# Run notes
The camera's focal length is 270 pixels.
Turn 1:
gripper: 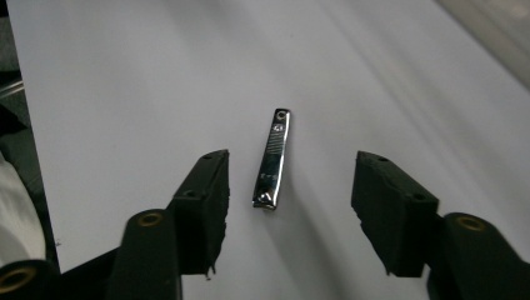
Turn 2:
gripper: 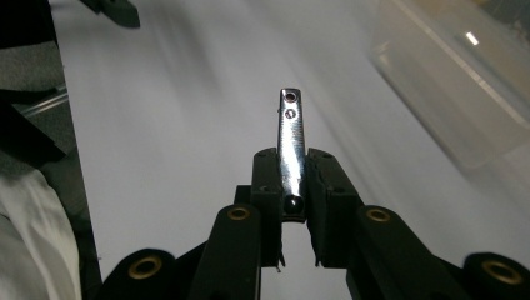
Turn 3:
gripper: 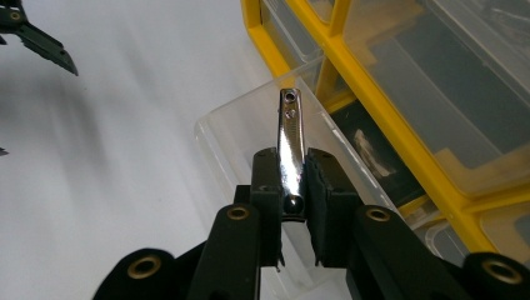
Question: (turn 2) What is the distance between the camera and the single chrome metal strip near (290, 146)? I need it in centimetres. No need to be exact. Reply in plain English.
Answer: Roughly 9 cm from the viewpoint.

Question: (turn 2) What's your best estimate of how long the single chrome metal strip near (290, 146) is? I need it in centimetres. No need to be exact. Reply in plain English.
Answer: 5 cm or so.

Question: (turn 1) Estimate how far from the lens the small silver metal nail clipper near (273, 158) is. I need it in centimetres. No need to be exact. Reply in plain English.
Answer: The camera is 14 cm from the small silver metal nail clipper near (273, 158).

